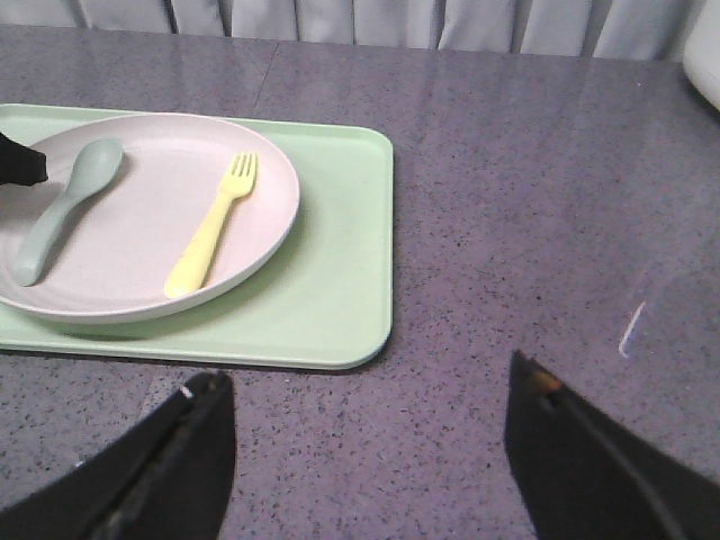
Q1. Which is nearer the gripper: the yellow fork, or the plate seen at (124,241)?
A. the plate B. the yellow fork
A1. B

Q2. Which side of the fingers is the tray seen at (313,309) on, and how far over?
A. right by 32 millimeters B. left by 32 millimeters
A2. B

Q3. can u tell if the pale grey-green spoon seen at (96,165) is left or right of gripper
A. left B. right
A3. A

Q4. Give the along-axis distance from the fingertip plane to the pale grey-green spoon.
A. 334 millimeters B. 200 millimeters
A4. A

Q5. I want to know how far the tray is from the camera.
A. 606 millimeters B. 353 millimeters C. 1040 millimeters
A5. B

